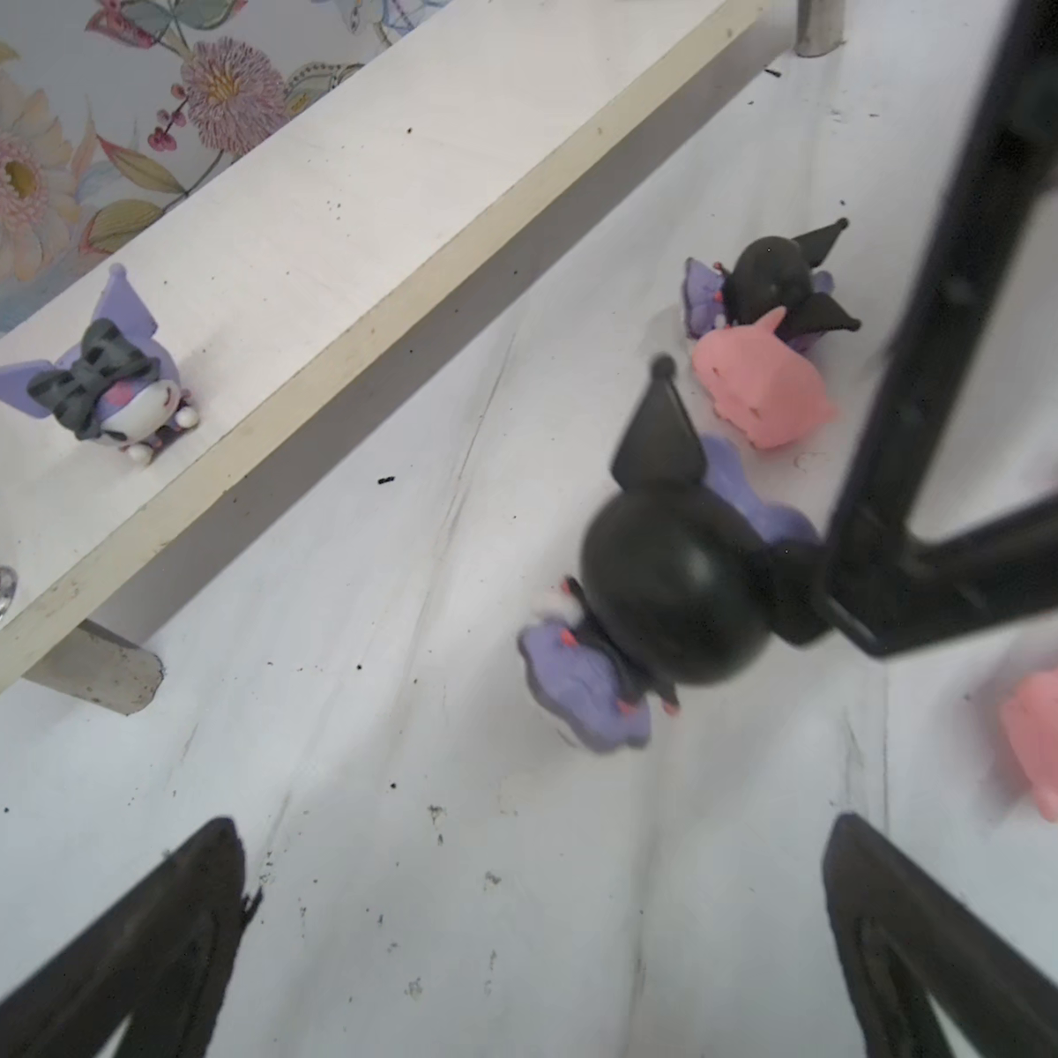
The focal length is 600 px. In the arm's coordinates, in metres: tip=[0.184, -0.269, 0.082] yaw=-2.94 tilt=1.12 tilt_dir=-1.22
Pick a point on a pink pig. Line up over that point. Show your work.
Pink pig: pixel (759, 395)
Going straight down, the gripper lands at: (614, 902)
Gap right in the picture ~ 0.063 m
Gap up in the picture ~ 0.126 m
Picture right, in the arm's axes = (cos(yaw), sin(yaw)) = (cos(-2.94), sin(-2.94)) = (-0.980, -0.200)
Picture up, in the arm's axes = (-sin(yaw), cos(yaw)) = (0.200, -0.980)
Move = gap right * picture right + gap up * picture up = 0.063 * (-0.980, -0.200) + 0.126 * (0.200, -0.980) = (-0.037, -0.136) m
New position = tip + move = (0.184, -0.269) + (-0.037, -0.136) = (0.147, -0.405) m
Distance to move = sqrt((-0.037)**2 + (-0.136)**2) = 0.141 m
Lined up already (within 0.02 m)? 0.141 >= 0.02, so no
